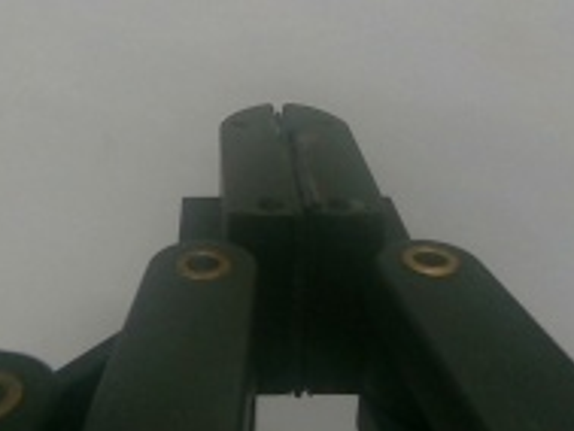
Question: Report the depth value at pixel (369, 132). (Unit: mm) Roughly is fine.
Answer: The z-distance from the camera to pixel (369, 132) is 184 millimetres.

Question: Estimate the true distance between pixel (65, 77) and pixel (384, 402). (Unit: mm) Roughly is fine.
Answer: Straight-line distance, pixel (65, 77) to pixel (384, 402): 144 millimetres.

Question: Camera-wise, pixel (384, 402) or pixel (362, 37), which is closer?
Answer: The nearer to the camera, of pixel (384, 402) and pixel (362, 37), is pixel (384, 402).

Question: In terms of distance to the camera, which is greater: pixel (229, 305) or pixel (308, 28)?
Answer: When pixel (229, 305) and pixel (308, 28) are compared by camera distance, the farther is pixel (308, 28).

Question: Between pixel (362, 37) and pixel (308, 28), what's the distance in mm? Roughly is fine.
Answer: The direct distance between pixel (362, 37) and pixel (308, 28) works out to 17 millimetres.

